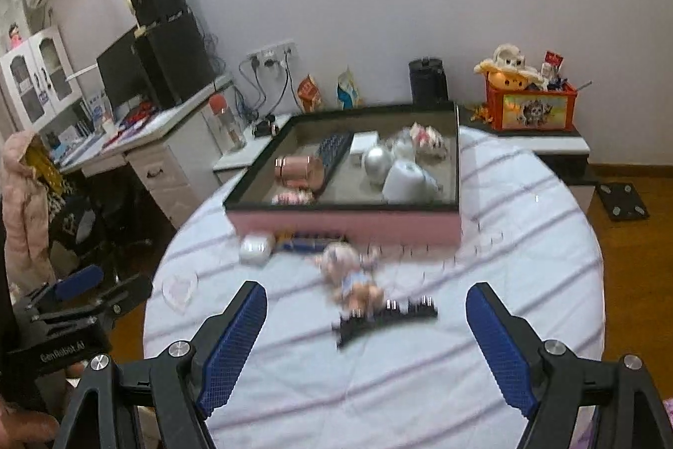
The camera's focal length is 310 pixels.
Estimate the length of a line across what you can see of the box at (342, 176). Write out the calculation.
Physical size ≈ 29.1 cm
Edge pixels: (240, 179), (458, 173)
Size in pixels = √((458 - 240)² + (179 - 173)²) = 218 px
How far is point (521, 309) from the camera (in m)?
0.23
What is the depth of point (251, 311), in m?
0.10
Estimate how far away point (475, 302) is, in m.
0.10
